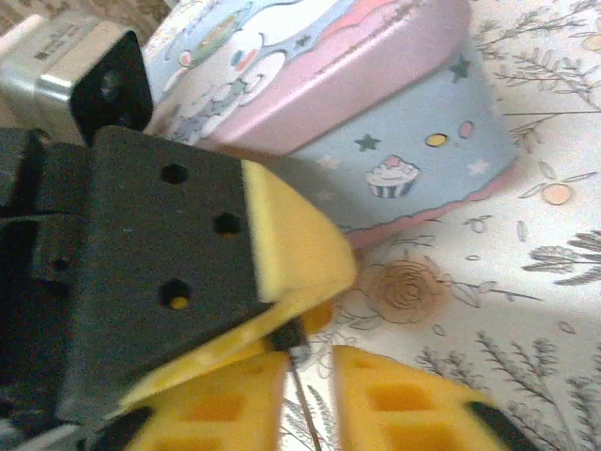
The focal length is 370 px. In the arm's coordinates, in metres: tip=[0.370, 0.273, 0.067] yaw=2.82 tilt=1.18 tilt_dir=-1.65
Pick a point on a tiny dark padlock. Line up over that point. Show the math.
Tiny dark padlock: at (288, 334)
Going straight down, the gripper lands at: (307, 365)
Gap right in the picture ≈ -0.003 m
Gap up in the picture ≈ 0.008 m
Picture right, in the arm's axes = (cos(yaw), sin(yaw)) = (cos(2.82), sin(2.82)) = (-0.949, 0.316)
Picture up, in the arm's axes = (-sin(yaw), cos(yaw)) = (-0.316, -0.949)
Move = gap right × picture right + gap up × picture up = -0.003 × (-0.949, 0.316) + 0.008 × (-0.316, -0.949) = (0.000, -0.009) m
Goal = tip + move = (0.370, 0.273) + (0.000, -0.009) = (0.370, 0.264) m
Distance to move = √(0.000² + (-0.009)²) = 0.009 m
Lined up before the move (within 0.02 m)? 0.009 < 0.02, so yes
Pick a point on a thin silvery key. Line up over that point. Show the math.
Thin silvery key: at (302, 399)
Going straight down, the gripper lands at: (307, 365)
Gap right in the picture ≈ -0.030 m
Gap up in the picture ≈ 0.006 m (measured parallel to the ground, though from here the point appears below the landing spot)
Picture right, in the arm's axes = (cos(yaw), sin(yaw)) = (cos(2.82), sin(2.82)) = (-0.949, 0.316)
Picture up, in the arm's axes = (-sin(yaw), cos(yaw)) = (-0.316, -0.949)
Move = gap right × picture right + gap up × picture up = -0.030 × (-0.949, 0.316) + 0.006 × (-0.316, -0.949) = (0.027, -0.015) m
Goal = tip + move = (0.370, 0.273) + (0.027, -0.015) = (0.397, 0.258) m
Distance to move = √(0.027² + (-0.015)²) = 0.031 m
Lined up before the move (within 0.02 m)? 0.031 ≥ 0.02, so no
